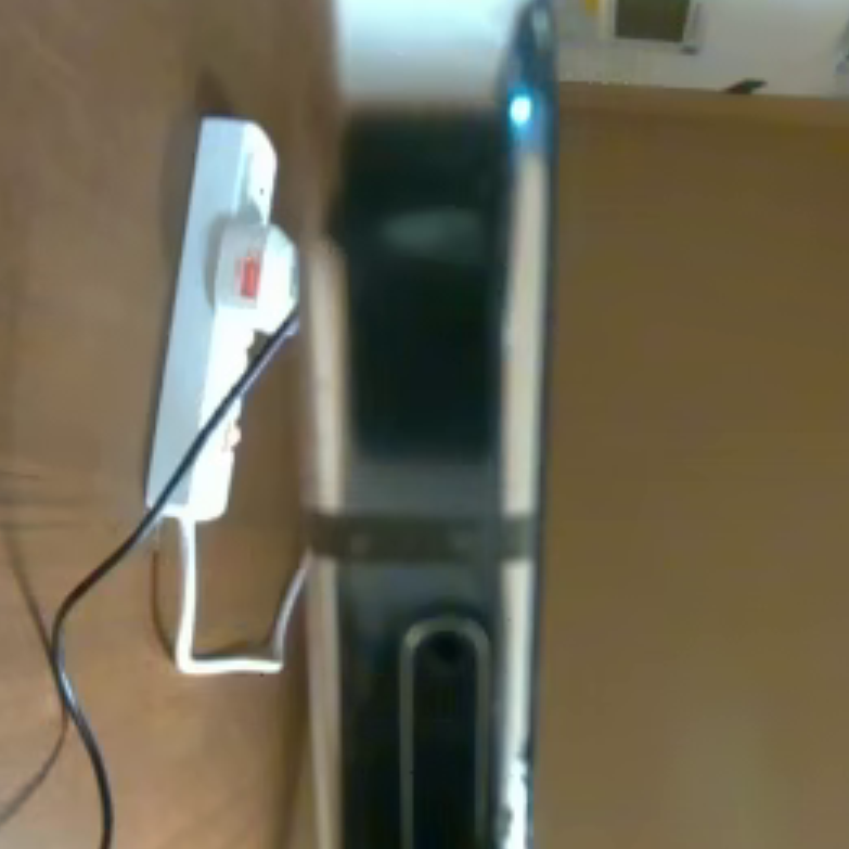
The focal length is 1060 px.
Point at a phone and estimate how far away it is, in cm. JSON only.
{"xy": [431, 258], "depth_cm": 5.3}
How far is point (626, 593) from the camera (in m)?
0.92
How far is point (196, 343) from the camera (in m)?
0.54
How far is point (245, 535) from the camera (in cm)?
70.1
